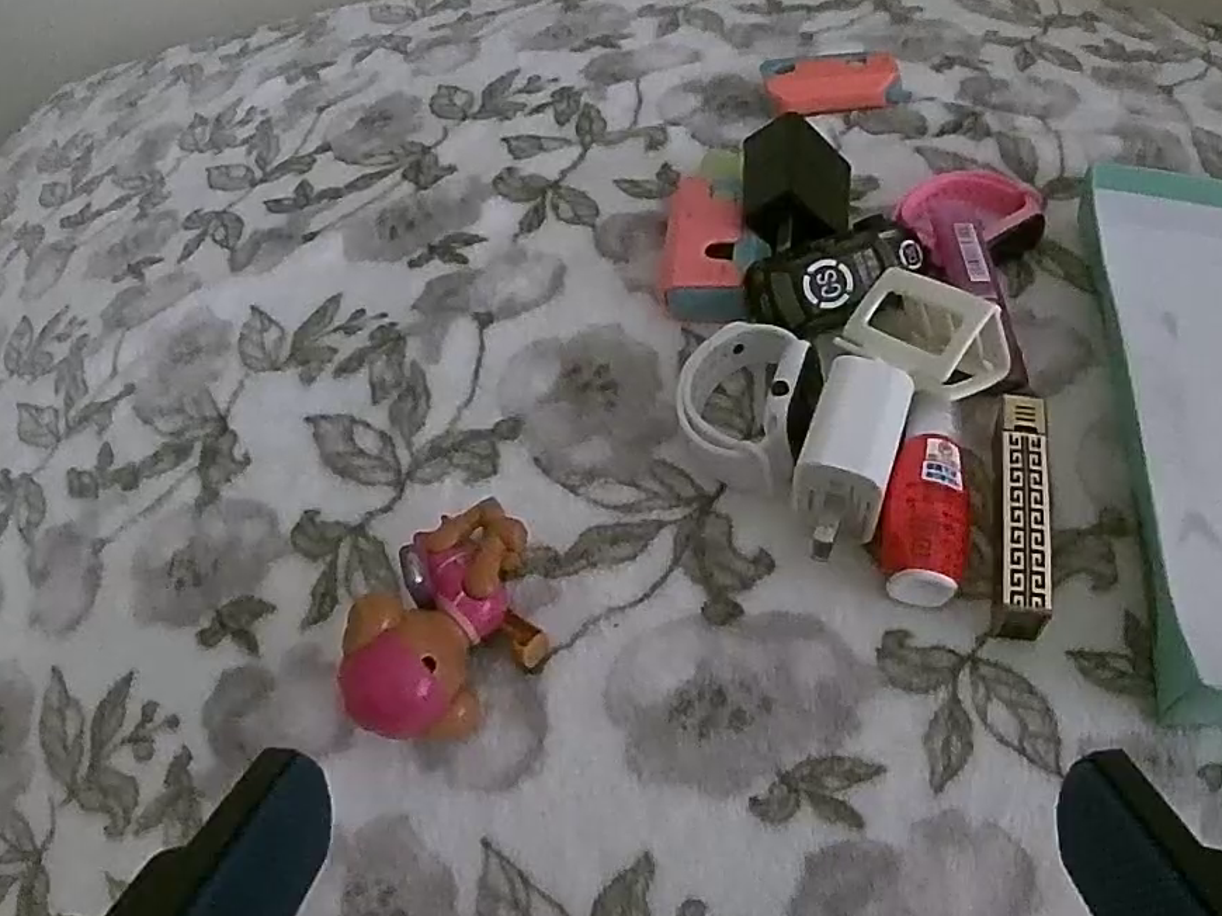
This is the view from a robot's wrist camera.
<question>Would a gripper entering from the left border of the photo reach the white charger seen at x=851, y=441 sooner than one entering from the right border?
[A] no
[B] yes</question>
<answer>A</answer>
<question>Suppose the image is mirrored across its horizontal midline. Is the white charger then left or right of centre?
[A] right
[B] left</question>
<answer>A</answer>
